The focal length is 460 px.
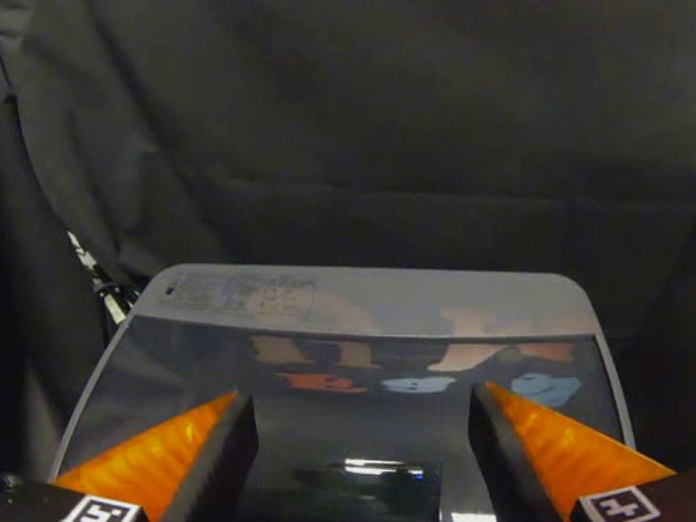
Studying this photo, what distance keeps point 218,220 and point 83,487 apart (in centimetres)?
73.2

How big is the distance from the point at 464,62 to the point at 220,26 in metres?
0.332

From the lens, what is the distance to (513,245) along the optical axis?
696 mm

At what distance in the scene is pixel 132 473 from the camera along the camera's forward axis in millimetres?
99

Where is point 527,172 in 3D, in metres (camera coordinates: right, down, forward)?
(0.252, -0.139, 0.600)

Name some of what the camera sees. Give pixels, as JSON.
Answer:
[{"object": "washing machine", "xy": [350, 400]}]

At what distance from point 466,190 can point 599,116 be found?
0.748 feet

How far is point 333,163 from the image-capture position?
65.1cm

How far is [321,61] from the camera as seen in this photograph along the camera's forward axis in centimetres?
54.1

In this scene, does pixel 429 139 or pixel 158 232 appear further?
pixel 158 232

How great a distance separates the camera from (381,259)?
0.762m

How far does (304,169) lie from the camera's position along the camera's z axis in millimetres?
668

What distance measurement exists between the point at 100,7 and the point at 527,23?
617mm

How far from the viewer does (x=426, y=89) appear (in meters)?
0.542

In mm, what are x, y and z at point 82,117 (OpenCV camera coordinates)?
(-448, -262, 643)

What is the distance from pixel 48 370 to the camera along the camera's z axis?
771mm

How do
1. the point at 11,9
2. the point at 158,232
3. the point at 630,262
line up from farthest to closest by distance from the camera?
the point at 158,232
the point at 630,262
the point at 11,9

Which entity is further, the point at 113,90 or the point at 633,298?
the point at 633,298
